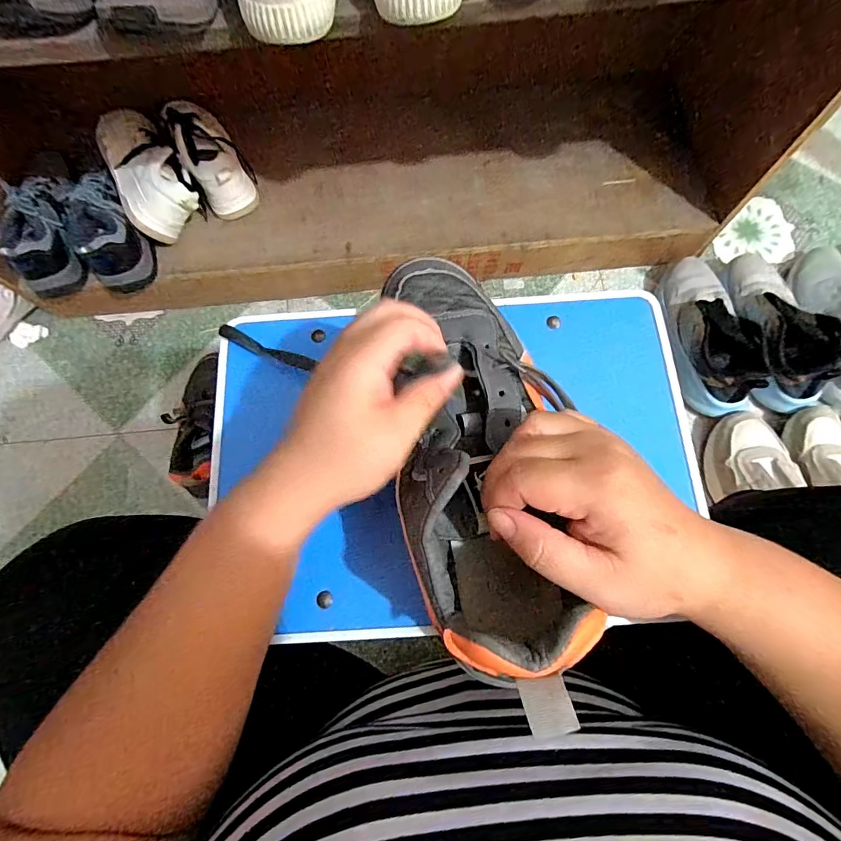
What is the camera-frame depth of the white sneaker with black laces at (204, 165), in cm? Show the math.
Opposite edges: (178, 100), (245, 215)
True span across the view ≈ 22.9 cm
Apparent span = √((245 − 178)² + (215 − 100)²) = 133 px
Focal length ≈ 440 px
Depth = focal length × true span / apparent span = 440 × 22.9 / 133 = 75.8 cm
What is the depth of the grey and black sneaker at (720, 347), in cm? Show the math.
Opposite edges: (691, 257), (731, 413)
True span across the view ≈ 27.7 cm
Apparent span = √((731 − 691)² + (413 − 257)²) = 161 px
Depth = focal length × true span / apparent span = 440 × 27.7 / 161 = 75.7 cm
